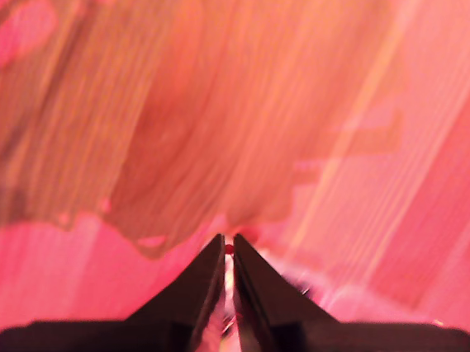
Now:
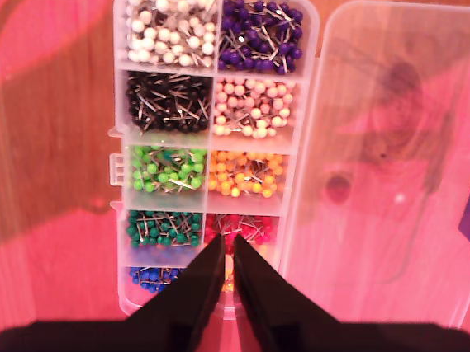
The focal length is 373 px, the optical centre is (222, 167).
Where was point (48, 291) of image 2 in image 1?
out of view
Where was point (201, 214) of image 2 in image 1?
out of view
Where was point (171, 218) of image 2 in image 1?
out of view
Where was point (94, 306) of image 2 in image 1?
out of view
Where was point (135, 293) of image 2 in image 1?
out of view
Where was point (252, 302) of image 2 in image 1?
on the gripper
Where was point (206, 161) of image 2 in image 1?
out of view
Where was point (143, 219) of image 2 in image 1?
out of view
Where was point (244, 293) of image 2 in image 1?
on the gripper
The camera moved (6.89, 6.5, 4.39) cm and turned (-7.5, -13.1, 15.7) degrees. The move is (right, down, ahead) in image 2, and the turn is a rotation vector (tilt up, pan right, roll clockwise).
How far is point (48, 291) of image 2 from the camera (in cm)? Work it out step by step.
In image 1: out of view, so can't triangulate
Depth ~ 17.0 cm
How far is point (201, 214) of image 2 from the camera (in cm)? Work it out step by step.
In image 1: out of view, so can't triangulate
Depth ~ 14.6 cm
